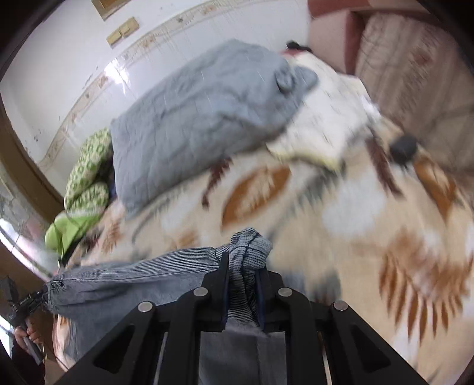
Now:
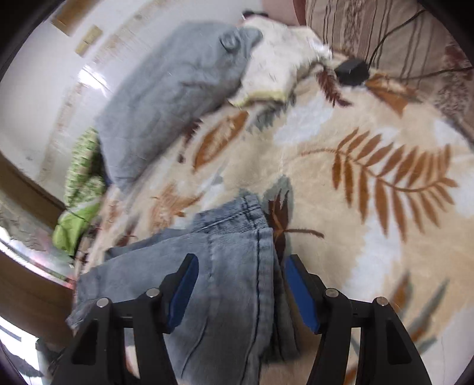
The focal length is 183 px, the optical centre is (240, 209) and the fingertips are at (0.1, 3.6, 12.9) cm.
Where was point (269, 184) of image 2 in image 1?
[316, 275]
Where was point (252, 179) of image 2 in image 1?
[297, 266]
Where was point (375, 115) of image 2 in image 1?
[423, 214]
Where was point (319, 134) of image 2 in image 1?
[371, 226]
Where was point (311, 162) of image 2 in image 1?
[361, 259]
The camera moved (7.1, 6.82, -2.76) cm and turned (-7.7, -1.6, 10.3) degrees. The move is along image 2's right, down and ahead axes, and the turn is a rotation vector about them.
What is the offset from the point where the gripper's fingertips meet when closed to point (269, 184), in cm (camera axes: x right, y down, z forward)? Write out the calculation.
Same point in image 1: (316, 275)
Lens distortion: too large to triangulate
Estimated depth: about 22.9 cm
Right of the camera = (x - centre x) * depth / focal length = (269 - 240) * 22.9 / 183 = 3.6 cm
Down from the camera = (y - centre y) * depth / focal length = (184 - 209) * 22.9 / 183 = -3.1 cm
From the fingertips = (right, down, depth) - fingertips = (3.6, -3.1, 22.9) - (0.1, 3.6, 12.9) = (3.5, -6.7, 10.0) cm
Is that point where the fingertips would close? no
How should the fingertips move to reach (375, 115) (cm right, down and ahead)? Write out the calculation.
Same point in image 1: (423, 214)
Lens distortion: too large to triangulate
Estimated depth: about 17.3 cm
Right of the camera: about 18.5 cm
Down from the camera: about -12.8 cm
From the fingertips = (right, down, depth) - fingertips = (18.5, -12.8, 17.3) - (0.1, 3.6, 12.9) = (18.4, -16.4, 4.4) cm
Is that point where the fingertips would close? no
